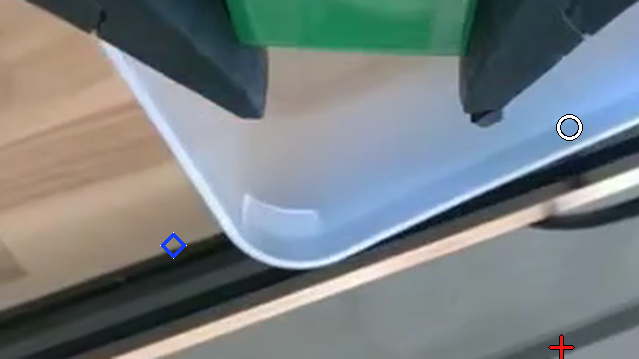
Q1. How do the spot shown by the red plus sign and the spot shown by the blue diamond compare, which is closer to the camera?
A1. the spot shown by the blue diamond

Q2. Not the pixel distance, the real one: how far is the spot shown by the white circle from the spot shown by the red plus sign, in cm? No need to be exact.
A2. ~146 cm

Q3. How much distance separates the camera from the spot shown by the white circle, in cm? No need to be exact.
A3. ~16 cm

